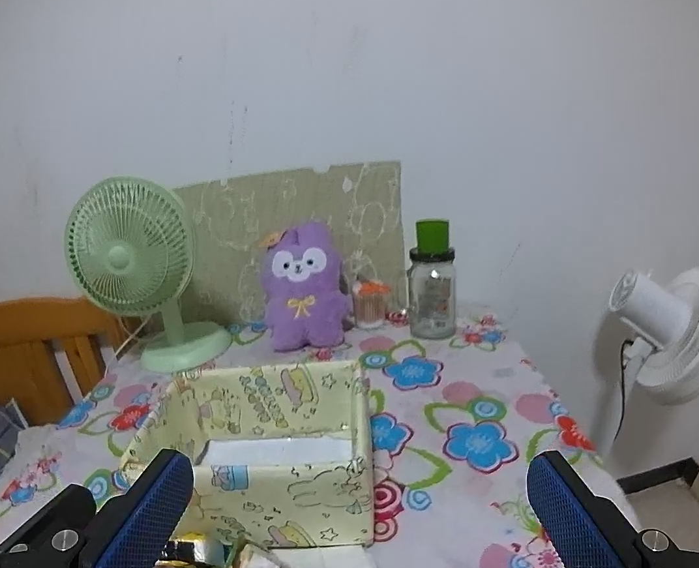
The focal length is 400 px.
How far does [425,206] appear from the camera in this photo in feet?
2.35

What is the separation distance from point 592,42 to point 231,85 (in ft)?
2.32

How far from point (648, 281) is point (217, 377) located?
716mm

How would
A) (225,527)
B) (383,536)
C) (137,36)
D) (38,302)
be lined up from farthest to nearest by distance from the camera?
(38,302)
(137,36)
(383,536)
(225,527)

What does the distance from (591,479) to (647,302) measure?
17.18 inches

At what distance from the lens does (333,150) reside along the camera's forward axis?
689 millimetres

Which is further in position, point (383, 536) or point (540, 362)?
point (540, 362)

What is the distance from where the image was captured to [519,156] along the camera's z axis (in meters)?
0.68

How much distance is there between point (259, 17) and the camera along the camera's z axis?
1.999 ft

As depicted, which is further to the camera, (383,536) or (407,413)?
(407,413)

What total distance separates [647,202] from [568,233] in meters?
0.23

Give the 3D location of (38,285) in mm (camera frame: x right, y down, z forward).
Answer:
(-740, -25, 748)

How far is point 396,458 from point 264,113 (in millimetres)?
599

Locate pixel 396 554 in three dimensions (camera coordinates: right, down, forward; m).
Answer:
(0.037, 0.213, 0.265)

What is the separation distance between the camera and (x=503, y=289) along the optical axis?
0.76 m

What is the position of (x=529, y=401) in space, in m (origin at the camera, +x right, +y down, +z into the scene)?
(0.221, 0.139, 0.443)

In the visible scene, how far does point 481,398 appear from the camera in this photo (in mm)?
463

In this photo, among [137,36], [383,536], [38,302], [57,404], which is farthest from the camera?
[57,404]

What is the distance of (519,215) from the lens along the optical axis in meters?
0.71

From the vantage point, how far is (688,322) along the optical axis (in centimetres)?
54.6

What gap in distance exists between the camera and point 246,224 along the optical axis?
72.8 centimetres

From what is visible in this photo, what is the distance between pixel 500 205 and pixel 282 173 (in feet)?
1.33
